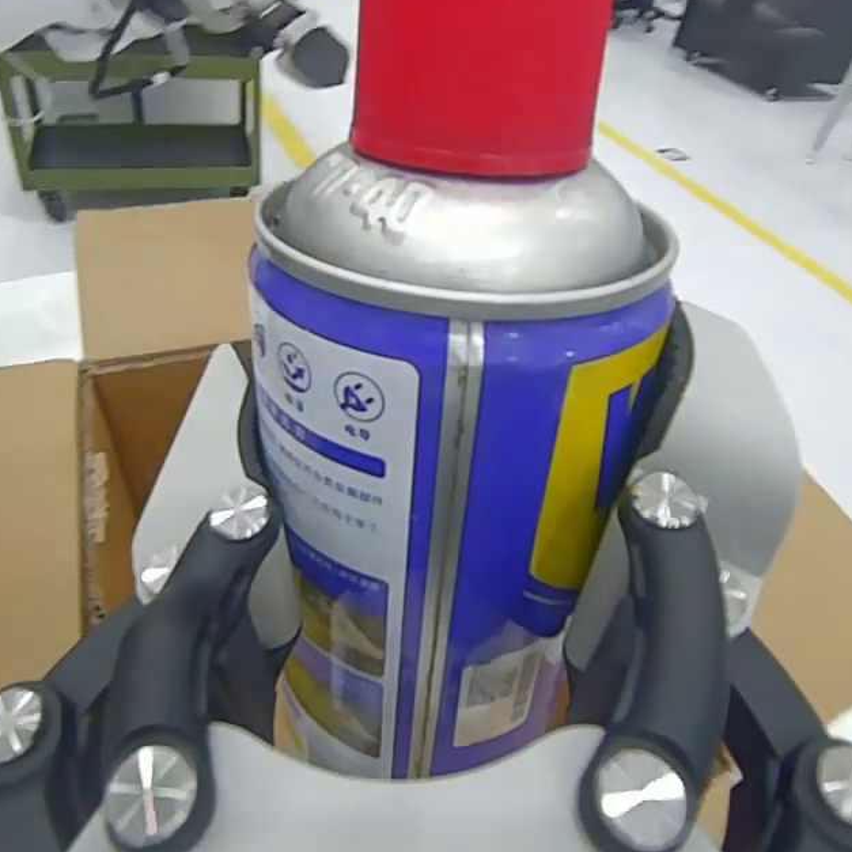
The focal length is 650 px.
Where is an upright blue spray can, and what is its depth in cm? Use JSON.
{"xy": [447, 363], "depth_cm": 7.8}
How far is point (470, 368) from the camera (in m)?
0.08
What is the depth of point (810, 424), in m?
1.63
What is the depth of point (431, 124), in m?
0.08
